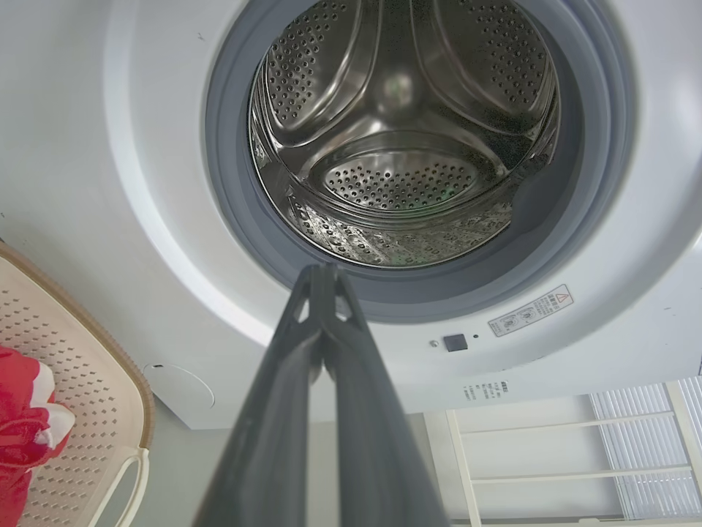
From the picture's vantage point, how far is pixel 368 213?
76.3cm

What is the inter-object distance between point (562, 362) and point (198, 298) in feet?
1.292

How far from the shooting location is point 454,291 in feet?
1.252

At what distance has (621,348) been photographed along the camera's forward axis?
361mm

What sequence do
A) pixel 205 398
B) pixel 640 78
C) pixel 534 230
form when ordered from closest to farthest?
pixel 640 78 → pixel 534 230 → pixel 205 398

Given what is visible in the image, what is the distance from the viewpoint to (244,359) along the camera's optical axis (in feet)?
1.470

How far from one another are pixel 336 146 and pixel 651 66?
0.506 m

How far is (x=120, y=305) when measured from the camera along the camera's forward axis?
0.424 meters

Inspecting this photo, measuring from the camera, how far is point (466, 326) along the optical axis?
1.301ft

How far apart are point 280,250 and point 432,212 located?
46.7cm

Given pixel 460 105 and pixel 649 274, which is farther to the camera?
pixel 460 105

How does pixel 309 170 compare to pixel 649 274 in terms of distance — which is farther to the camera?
pixel 309 170

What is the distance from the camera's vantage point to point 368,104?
629 mm

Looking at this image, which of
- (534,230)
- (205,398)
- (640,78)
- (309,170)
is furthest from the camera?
(309,170)

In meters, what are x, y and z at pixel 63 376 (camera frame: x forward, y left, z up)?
(0.392, 0.330, -0.131)

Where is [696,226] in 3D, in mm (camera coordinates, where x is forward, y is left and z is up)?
(284, -270, 29)

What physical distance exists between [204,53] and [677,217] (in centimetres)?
39.9

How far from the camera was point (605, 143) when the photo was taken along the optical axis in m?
0.271

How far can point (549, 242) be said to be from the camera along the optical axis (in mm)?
324

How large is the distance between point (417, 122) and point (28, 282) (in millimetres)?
603

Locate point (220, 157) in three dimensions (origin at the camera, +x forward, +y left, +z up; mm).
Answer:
(318, 119, 97)

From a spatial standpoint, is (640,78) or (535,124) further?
(535,124)

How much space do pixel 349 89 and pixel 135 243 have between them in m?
0.439
